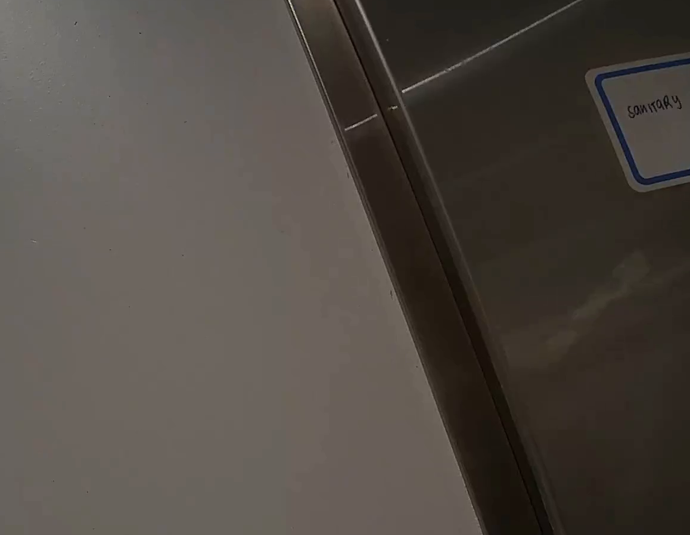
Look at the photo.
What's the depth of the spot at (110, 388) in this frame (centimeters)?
About 27.0 centimeters.
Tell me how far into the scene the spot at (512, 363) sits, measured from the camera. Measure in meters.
About 0.228 meters.
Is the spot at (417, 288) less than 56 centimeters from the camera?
Yes.
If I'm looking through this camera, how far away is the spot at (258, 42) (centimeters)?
About 32.8 centimeters.
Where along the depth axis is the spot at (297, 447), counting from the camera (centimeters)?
About 25.9 centimeters.
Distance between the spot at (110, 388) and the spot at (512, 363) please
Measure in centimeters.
About 18.7 centimeters.
